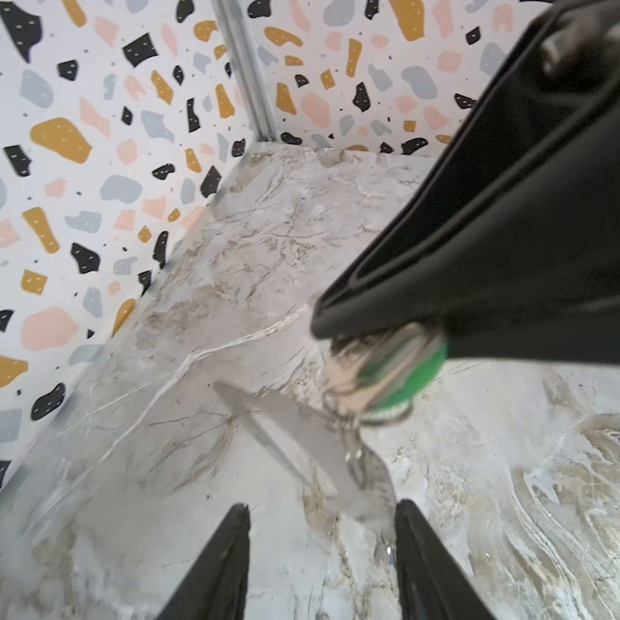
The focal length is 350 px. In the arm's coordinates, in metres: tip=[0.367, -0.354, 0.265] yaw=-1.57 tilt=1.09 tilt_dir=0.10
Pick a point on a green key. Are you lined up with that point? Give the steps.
Green key: pixel (414, 379)
Going straight down, the gripper lands at: (369, 569)
Error right in the image ≈ 0.026 m
Error up in the image ≈ 0.014 m
Image right, in the arm's axes = (cos(yaw), sin(yaw)) = (cos(-1.57), sin(-1.57)) = (0.001, -1.000)
Image up, in the arm's axes = (-sin(yaw), cos(yaw)) = (1.000, 0.001)
Move = error right × image right + error up × image up = 0.026 × (0.001, -1.000) + 0.014 × (1.000, 0.001) = (0.014, -0.026) m
New position = tip + move = (0.367, -0.354) + (0.014, -0.026) = (0.381, -0.380) m
Length of the move = √(0.014² + (-0.026)²) = 0.030 m
Lined up (within 0.02 m)? 0.030 ≥ 0.02, so no
